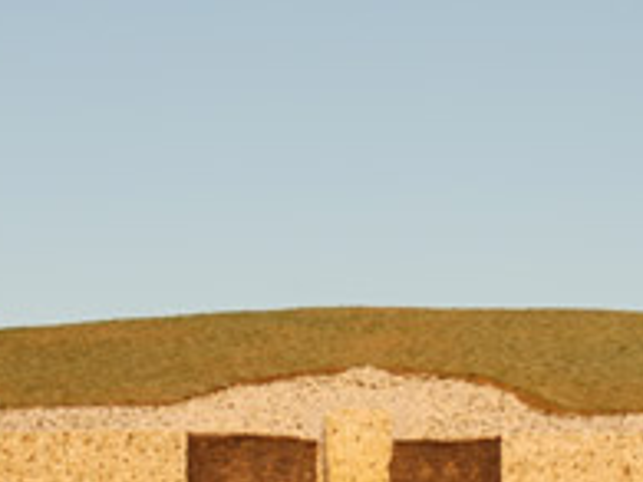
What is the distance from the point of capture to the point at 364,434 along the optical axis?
141 ft

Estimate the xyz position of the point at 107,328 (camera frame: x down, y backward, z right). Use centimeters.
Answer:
(272, -6101, -659)

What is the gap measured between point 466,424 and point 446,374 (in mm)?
4505

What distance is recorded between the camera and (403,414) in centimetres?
4478

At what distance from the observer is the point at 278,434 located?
142 feet

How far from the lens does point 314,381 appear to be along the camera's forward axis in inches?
1887

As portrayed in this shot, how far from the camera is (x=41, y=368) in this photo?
53.4 m

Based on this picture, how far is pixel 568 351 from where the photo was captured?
5383cm

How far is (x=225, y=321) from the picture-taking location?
199 ft

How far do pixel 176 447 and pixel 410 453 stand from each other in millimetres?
5087

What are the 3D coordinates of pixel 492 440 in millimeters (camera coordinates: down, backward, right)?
(4253, -41533, 3654)

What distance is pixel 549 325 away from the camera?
2330 inches

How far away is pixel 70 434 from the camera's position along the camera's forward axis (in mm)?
41761

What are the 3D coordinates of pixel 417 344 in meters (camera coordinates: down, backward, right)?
(2.82, -53.06, 2.60)

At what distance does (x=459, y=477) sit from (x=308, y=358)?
1015 cm
